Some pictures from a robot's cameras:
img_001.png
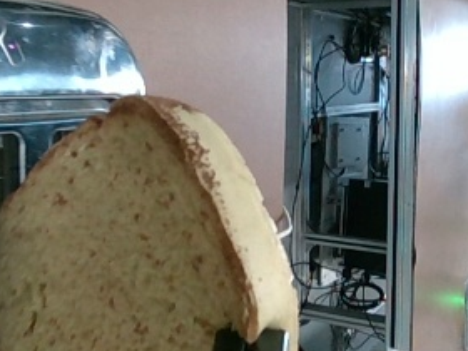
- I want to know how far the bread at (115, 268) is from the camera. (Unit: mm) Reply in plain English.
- I'd say 193 mm.
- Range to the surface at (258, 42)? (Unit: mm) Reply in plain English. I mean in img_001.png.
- Roughly 787 mm from the viewpoint.
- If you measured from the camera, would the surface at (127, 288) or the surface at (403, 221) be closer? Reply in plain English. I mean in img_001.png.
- The surface at (127, 288) is the nearer one.
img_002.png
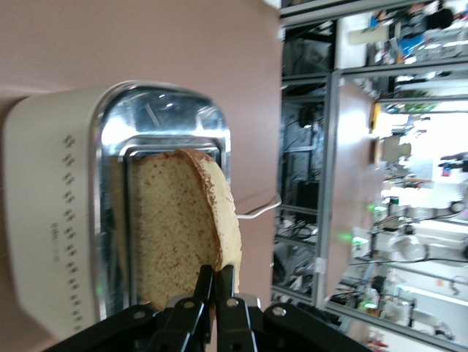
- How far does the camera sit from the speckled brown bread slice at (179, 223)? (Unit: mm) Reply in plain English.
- About 185 mm from the camera.
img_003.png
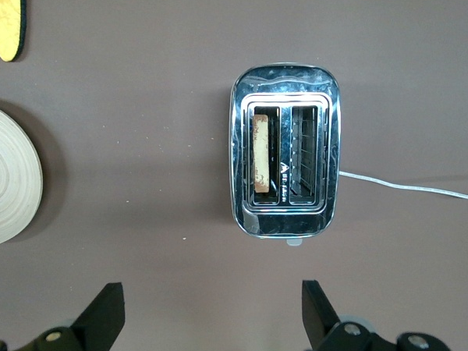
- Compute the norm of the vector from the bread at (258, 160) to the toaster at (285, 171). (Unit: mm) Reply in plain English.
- Best guess: 43 mm.
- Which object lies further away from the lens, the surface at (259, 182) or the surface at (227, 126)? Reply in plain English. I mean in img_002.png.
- The surface at (259, 182) is the more distant one.
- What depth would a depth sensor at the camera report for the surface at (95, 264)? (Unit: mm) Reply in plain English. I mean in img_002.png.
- Roughly 192 mm.
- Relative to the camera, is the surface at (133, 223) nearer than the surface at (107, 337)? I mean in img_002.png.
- no
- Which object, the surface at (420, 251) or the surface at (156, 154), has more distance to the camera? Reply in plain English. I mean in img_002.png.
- I'd go with the surface at (420, 251).
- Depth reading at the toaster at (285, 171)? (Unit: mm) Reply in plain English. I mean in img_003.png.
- Estimated at 430 mm.
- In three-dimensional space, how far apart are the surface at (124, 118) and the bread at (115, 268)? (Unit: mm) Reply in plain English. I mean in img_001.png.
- I'd say 44 mm.
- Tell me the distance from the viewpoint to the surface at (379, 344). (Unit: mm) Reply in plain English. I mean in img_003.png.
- Approximately 103 mm.
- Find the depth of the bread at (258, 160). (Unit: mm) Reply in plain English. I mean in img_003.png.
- 427 mm or so.
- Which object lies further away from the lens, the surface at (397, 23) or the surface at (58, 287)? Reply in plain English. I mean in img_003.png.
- The surface at (58, 287) is further.
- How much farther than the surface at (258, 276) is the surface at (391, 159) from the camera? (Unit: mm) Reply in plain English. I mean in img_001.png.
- 1308 mm farther.
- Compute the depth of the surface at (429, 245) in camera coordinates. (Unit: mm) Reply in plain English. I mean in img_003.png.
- Close to 634 mm.
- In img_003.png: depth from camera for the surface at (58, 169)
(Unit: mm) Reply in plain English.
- 616 mm.
